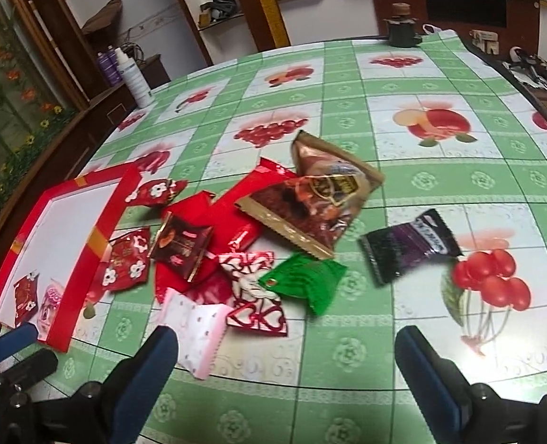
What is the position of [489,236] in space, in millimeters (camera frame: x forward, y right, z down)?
(177, 165, 7)

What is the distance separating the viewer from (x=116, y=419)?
0.193ft

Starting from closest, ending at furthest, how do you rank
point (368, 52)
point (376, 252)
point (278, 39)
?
point (376, 252), point (368, 52), point (278, 39)

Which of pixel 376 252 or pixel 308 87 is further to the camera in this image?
pixel 308 87

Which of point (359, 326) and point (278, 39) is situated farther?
point (278, 39)

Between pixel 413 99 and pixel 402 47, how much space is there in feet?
0.807

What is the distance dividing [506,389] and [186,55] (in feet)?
6.292

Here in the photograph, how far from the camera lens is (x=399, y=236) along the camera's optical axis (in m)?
0.190

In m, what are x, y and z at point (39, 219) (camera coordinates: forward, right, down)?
(0.420, -0.443, -0.016)

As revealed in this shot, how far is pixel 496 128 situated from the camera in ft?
0.813

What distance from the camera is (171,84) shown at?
2.165 ft

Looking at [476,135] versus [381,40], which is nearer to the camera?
[476,135]

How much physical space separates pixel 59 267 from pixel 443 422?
42.5cm

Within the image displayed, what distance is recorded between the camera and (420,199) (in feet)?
0.721

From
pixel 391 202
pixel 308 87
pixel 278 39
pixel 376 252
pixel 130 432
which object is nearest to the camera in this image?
pixel 130 432

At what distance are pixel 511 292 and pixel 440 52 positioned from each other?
1.596 ft

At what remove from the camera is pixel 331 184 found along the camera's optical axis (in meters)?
0.214

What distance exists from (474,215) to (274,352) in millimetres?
187

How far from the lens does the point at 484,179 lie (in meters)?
0.211

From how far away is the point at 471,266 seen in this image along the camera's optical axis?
0.169 m

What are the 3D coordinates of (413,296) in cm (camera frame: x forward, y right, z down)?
(17.2, 9.3, 4.8)

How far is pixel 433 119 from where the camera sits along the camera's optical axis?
283mm

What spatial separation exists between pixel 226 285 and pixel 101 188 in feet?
1.039
